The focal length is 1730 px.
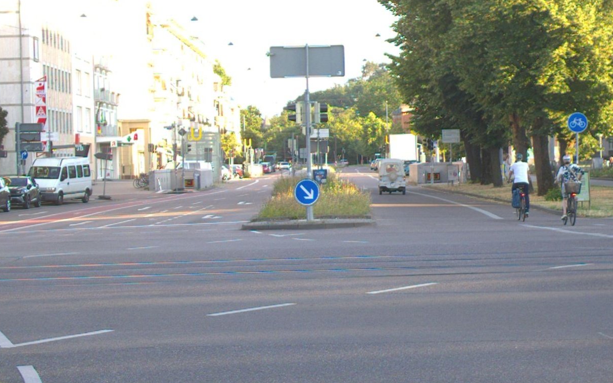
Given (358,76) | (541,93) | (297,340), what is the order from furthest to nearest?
(541,93) > (358,76) > (297,340)

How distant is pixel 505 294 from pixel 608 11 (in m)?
39.0

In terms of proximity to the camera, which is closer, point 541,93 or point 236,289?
point 236,289

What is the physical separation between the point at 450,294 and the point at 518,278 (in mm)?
2334

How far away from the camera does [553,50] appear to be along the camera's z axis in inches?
2269

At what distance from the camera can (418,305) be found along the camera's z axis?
18.3 m

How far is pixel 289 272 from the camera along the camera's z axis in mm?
24208

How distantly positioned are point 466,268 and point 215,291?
15.2 feet

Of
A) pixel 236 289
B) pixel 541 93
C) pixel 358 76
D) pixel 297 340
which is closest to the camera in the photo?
pixel 297 340

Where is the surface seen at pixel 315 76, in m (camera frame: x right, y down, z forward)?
(0.22, -3.05, 46.22)

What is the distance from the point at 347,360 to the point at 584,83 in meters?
47.5

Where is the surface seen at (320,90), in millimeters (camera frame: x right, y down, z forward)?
(356, -2666, 46047)

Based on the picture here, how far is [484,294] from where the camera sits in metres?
19.5

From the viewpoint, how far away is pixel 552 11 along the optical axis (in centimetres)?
5984

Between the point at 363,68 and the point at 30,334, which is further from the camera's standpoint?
the point at 363,68

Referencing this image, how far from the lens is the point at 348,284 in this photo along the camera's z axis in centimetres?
2116

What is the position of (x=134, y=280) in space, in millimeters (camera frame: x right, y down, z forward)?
(-2272, 1174, 22979)

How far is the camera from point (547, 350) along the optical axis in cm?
1443

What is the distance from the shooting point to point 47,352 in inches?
578

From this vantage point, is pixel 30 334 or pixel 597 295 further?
pixel 597 295

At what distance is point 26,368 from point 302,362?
2170 millimetres

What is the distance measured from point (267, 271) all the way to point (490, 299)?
19.2 feet

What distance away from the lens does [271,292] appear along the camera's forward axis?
20.4 meters
